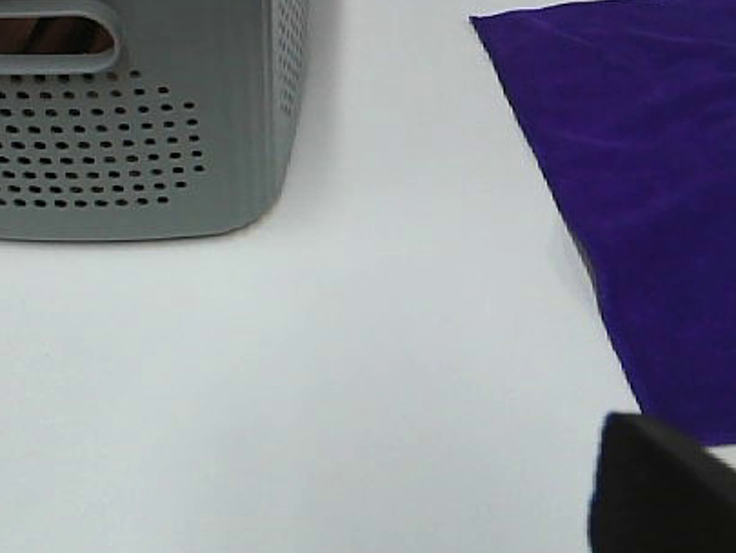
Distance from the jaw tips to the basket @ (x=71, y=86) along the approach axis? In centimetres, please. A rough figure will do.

28

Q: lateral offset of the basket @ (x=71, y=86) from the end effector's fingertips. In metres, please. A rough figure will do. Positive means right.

-0.09

